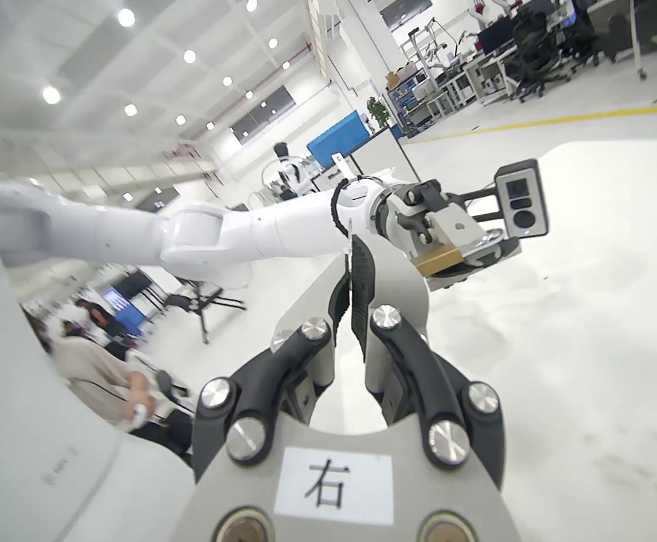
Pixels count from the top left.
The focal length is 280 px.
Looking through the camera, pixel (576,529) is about 15 cm away.
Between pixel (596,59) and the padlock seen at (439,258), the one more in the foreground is the padlock seen at (439,258).
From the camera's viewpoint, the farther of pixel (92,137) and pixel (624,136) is pixel (92,137).
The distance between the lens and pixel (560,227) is 35 cm.
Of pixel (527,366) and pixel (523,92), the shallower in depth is pixel (527,366).
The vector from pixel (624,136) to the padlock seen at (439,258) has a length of 255 cm.
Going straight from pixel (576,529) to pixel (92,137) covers 660 cm.
